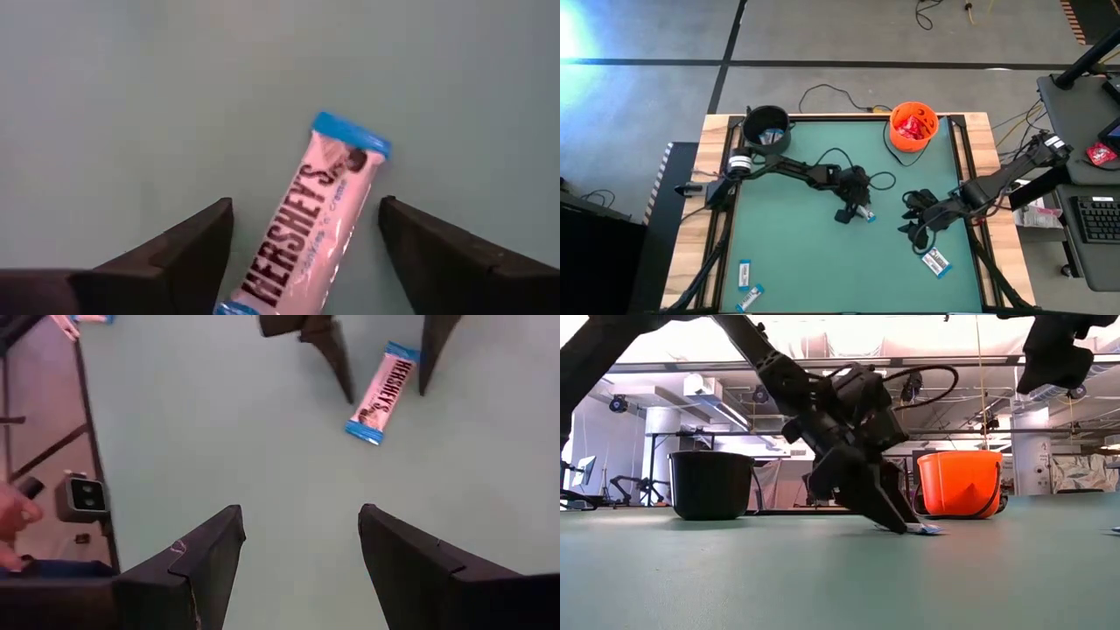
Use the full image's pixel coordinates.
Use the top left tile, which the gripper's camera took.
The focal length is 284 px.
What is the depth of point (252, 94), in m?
0.127
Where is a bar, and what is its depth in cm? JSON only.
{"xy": [306, 232], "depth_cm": 10.1}
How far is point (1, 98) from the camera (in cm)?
12.8
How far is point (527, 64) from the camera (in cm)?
13.4
